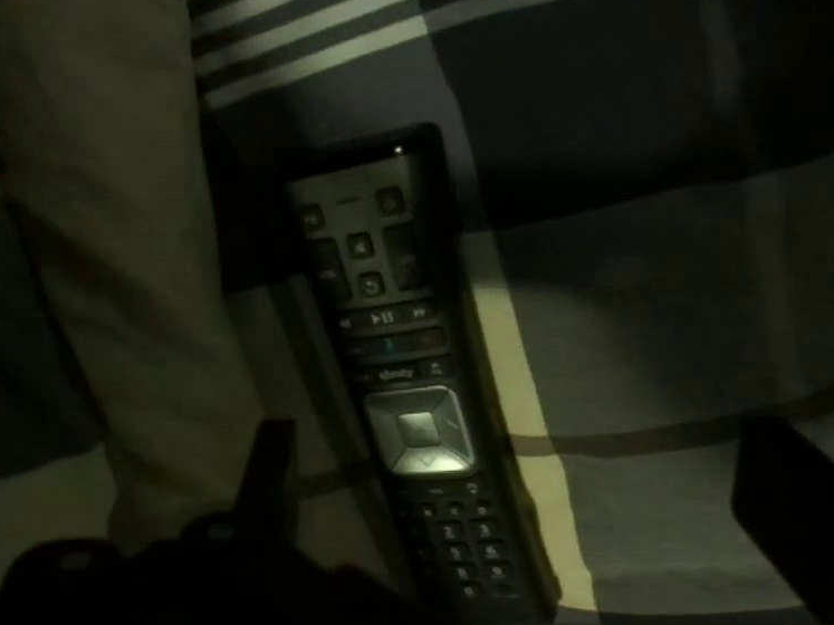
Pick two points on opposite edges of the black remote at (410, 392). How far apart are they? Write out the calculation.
Actual size ~ 4.7 cm
Endpoints: (356, 407), (489, 372)
Apparent size = sqrt((489 - 356)**2 + (407 - 372)**2) = 138 px
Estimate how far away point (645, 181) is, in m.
0.238
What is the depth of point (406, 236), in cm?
24.6
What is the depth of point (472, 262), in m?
0.259
